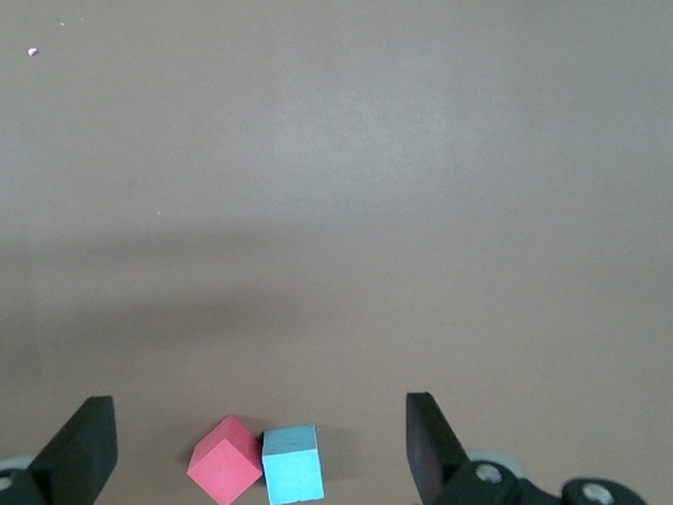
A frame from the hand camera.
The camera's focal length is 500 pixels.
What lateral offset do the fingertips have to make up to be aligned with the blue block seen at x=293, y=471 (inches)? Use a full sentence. Laterally, the blue block seen at x=293, y=471 lies away from the gripper tips by 0.5 in to the right.
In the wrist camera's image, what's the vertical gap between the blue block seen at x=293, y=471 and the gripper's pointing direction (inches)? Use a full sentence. The TCP, moving up or down in the tool frame to center on the blue block seen at x=293, y=471, needs to go 10.3 in down.
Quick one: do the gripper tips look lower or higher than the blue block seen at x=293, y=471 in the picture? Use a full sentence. In the picture, the gripper tips appear higher than the blue block seen at x=293, y=471.
